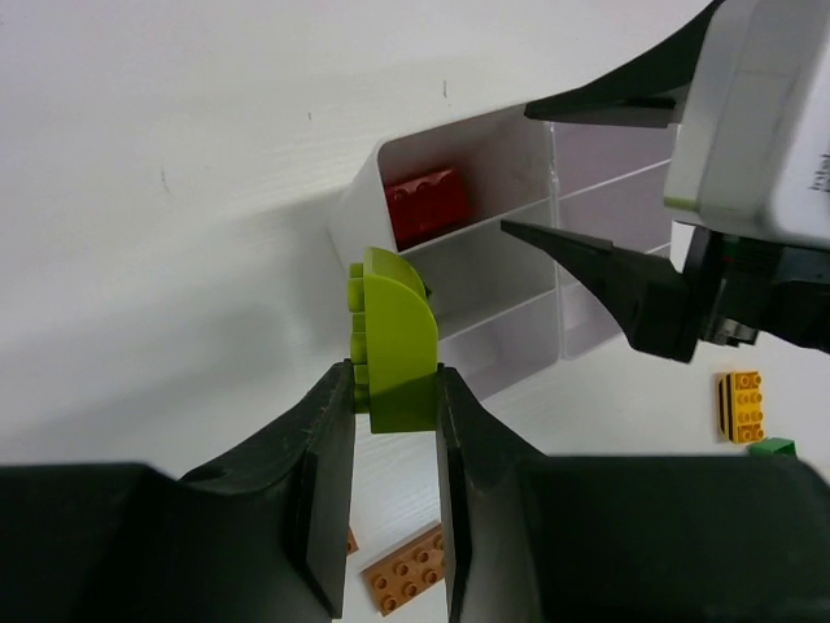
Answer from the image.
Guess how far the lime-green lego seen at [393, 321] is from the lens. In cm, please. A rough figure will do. ~14 cm
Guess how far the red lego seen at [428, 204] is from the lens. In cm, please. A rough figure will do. ~33 cm
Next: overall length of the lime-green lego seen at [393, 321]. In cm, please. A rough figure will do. ~5 cm
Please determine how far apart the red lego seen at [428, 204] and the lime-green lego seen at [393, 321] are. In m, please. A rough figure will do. ~0.20 m
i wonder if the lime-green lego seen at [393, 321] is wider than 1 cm yes
